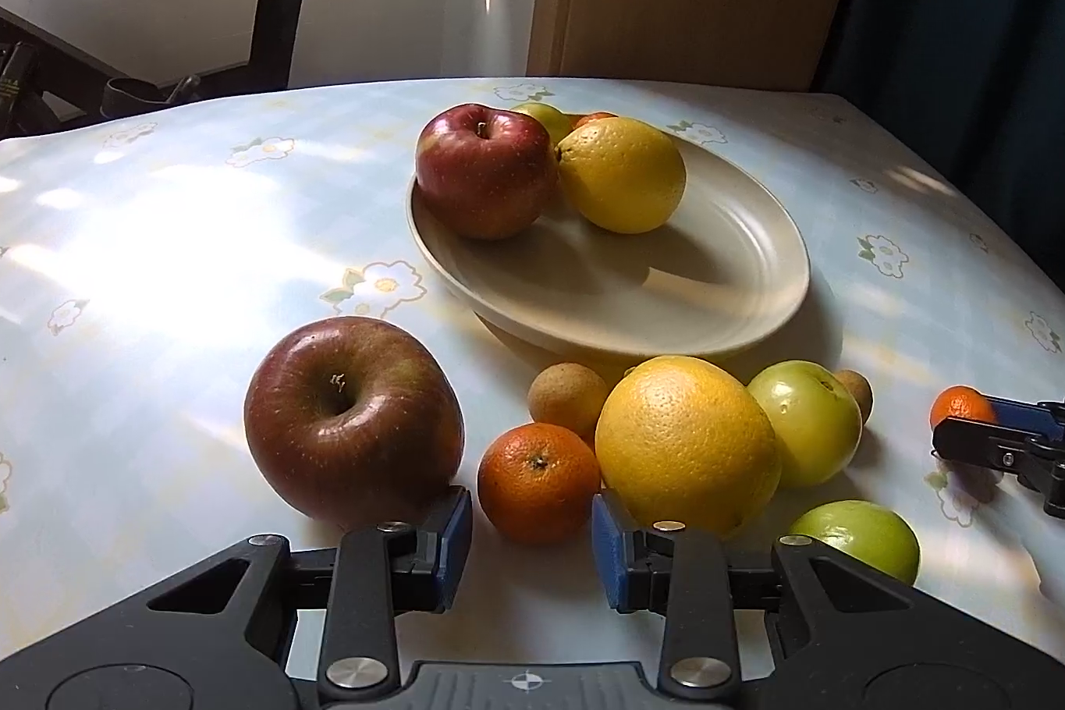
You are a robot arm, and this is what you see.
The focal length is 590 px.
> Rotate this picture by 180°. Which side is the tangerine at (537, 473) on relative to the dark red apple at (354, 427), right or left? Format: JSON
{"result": "left"}
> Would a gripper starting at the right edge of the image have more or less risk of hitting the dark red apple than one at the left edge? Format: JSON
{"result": "less"}
